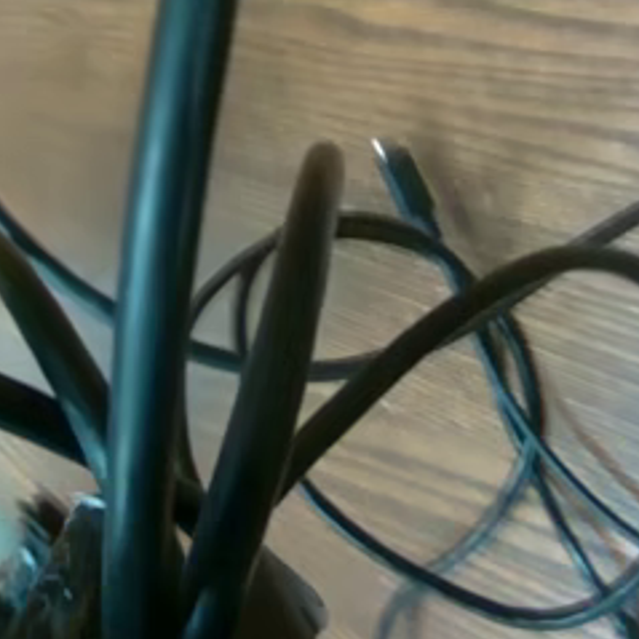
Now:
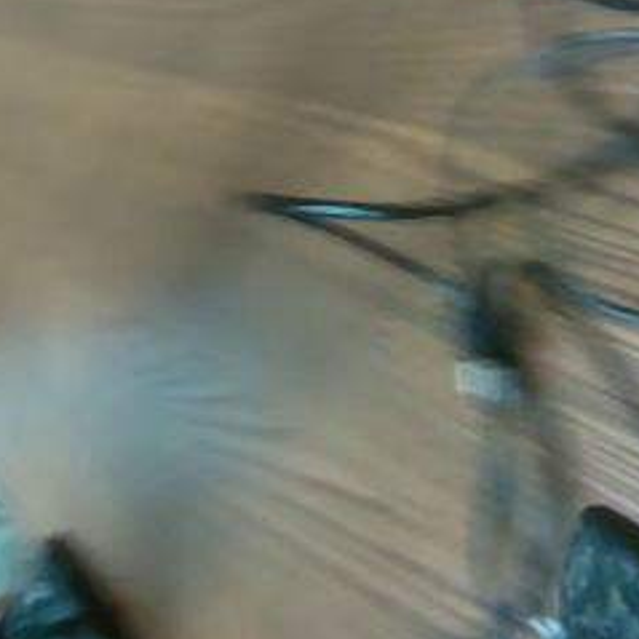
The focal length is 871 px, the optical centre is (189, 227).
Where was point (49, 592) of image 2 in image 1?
[36, 557]
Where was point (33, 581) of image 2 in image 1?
[25, 540]
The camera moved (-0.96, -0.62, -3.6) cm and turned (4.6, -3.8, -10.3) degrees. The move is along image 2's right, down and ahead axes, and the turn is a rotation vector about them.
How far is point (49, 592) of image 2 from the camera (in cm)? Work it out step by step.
Match in image 1: (36, 557)
Lens distortion: small
Without the rotation = (36, 557) rotated by (-4.6, 3.8, 10.3) degrees = (27, 606)
Disparity in x = 27 - 49 = -22 px
Pixels from centre = 27 - 189 = -162 px
Depth = (focal length * move right - pixels from centre * move ahead) / disparity = (871 * (-0.96) - (-162) * (-3.6)) / (-22) = (-836.16 - 583.2) / (-22) = -1419.36 / (-22) = 64.5 cm
